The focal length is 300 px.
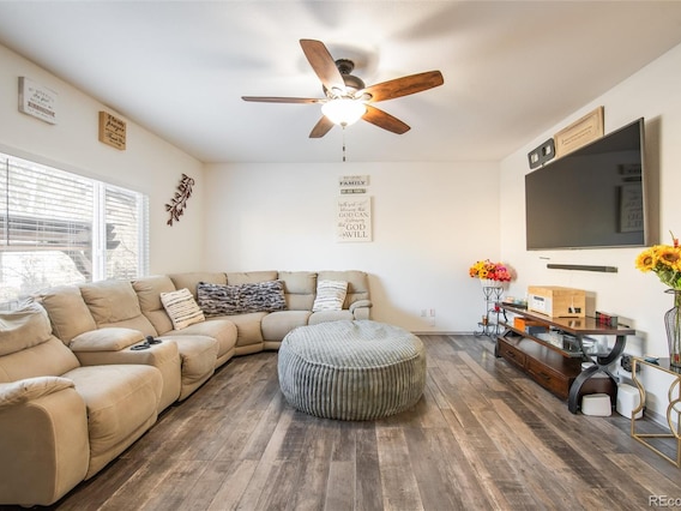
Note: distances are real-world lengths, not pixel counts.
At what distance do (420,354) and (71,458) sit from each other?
6.82 ft

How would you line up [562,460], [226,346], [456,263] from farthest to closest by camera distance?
[456,263] > [226,346] > [562,460]

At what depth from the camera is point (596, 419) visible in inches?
82.6

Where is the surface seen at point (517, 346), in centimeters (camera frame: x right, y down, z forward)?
(181, 93, 302)

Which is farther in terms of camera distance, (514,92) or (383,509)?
(514,92)

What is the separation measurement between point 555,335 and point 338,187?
122 inches

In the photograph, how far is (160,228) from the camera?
3.54m

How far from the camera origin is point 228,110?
108 inches

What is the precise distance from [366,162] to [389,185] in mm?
469

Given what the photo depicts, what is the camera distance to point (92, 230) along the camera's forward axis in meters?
2.73

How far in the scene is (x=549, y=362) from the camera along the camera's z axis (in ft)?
8.39

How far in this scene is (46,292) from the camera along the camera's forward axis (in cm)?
208

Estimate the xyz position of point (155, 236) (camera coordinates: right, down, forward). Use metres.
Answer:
(-2.14, -0.21, 3.46)

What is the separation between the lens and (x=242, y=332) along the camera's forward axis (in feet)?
11.0

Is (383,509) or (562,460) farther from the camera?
(562,460)

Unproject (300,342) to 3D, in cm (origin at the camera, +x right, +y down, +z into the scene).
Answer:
(-32, 70, 240)

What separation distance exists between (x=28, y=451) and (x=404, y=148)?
3926 millimetres

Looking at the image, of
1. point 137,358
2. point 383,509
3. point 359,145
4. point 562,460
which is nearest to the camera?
point 383,509

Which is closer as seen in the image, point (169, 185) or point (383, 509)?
point (383, 509)

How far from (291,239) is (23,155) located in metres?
2.81

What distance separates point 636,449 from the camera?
5.80 ft

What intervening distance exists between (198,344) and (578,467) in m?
2.69

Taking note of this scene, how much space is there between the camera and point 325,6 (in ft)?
5.20
